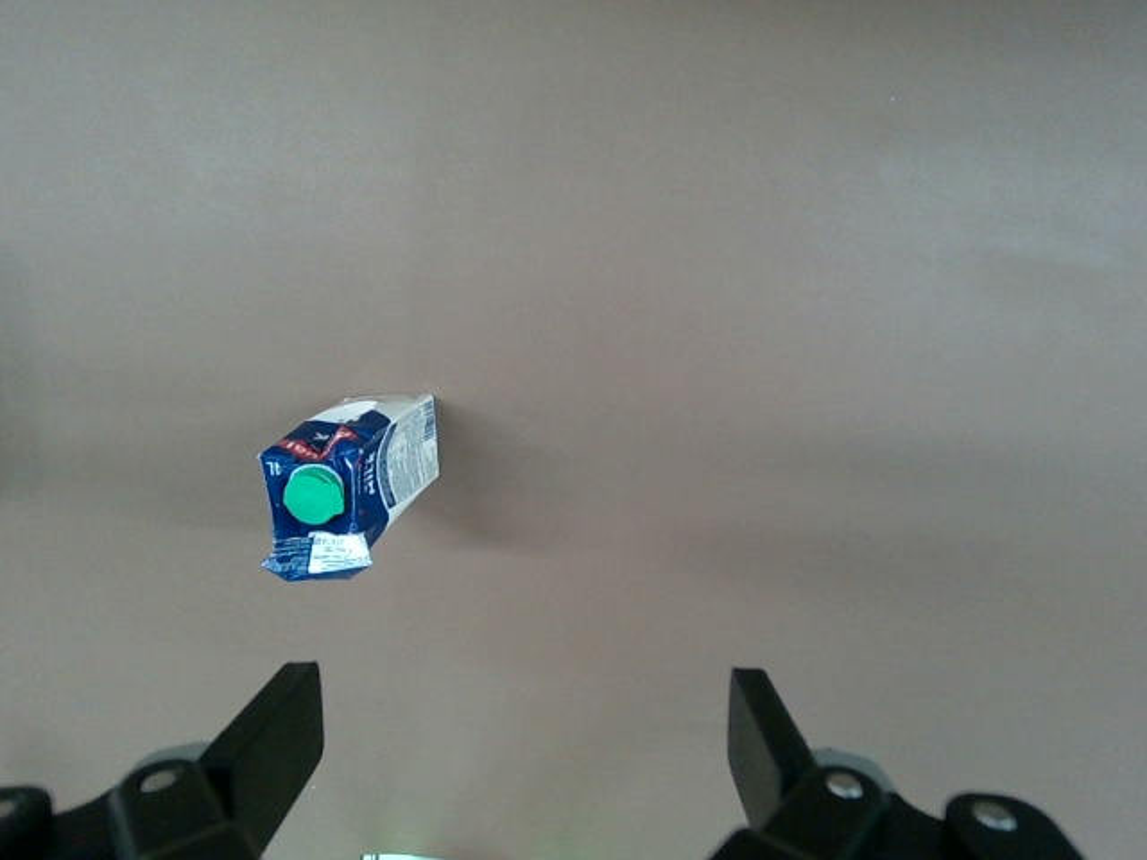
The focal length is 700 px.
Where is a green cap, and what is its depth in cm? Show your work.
Pixel: (312, 497)
Endpoints: (314, 464), (314, 524)
Span in the image = 524 - 464 = 60 px
True span ≈ 3.4 cm
Distance from the camera = focal length × true span / span in the image = 700 × 3.4 / 60 = 39.7 cm
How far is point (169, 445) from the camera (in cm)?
58.3
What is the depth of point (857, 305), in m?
0.55
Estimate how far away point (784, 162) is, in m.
0.53
